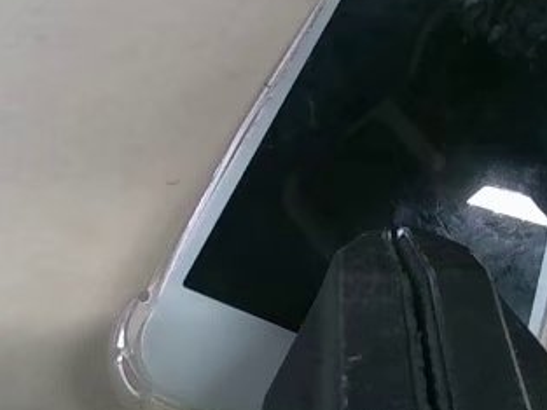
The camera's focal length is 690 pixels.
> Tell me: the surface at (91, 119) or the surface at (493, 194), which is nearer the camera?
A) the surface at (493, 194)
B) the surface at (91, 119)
A
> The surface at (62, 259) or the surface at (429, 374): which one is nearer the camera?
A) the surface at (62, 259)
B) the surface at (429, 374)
B
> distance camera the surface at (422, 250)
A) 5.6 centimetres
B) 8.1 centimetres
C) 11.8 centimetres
B
